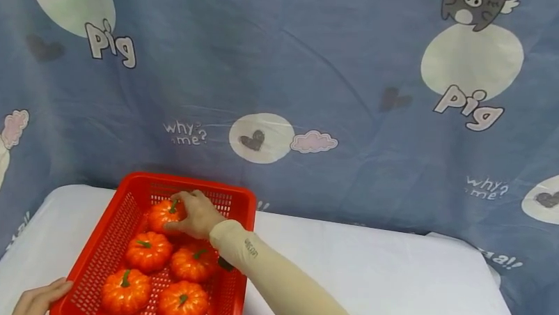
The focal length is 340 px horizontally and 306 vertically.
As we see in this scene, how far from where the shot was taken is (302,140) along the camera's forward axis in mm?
672

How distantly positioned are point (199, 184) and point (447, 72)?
0.477 m

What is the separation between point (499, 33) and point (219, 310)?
2.070ft

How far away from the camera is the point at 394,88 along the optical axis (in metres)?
0.618

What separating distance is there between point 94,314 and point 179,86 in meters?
0.448

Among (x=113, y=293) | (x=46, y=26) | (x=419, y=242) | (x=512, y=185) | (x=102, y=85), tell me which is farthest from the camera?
(x=419, y=242)

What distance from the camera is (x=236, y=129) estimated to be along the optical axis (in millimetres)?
643

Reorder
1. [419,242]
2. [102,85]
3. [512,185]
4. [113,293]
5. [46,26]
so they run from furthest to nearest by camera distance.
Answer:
1. [419,242]
2. [512,185]
3. [102,85]
4. [46,26]
5. [113,293]

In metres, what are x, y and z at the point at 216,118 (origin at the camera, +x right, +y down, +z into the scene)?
(-0.117, -0.081, 0.628)

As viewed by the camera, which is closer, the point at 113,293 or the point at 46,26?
the point at 113,293

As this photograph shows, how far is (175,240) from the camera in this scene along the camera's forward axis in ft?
2.008

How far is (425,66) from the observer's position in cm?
59.4

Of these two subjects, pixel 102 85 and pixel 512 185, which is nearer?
pixel 102 85

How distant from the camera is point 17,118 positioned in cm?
55.8

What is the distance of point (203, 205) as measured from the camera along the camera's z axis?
1.871 ft

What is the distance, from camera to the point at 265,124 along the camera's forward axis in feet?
2.082

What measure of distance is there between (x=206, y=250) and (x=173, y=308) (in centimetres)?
12.5

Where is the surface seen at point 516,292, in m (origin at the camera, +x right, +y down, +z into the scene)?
(0.523, 0.335, 0.769)

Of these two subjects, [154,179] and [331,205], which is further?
[331,205]

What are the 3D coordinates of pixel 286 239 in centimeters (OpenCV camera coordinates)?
(1.8, 21.9, 79.6)

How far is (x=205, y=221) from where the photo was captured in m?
0.544

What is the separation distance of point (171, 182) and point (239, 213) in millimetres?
151

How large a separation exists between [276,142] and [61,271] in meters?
0.486
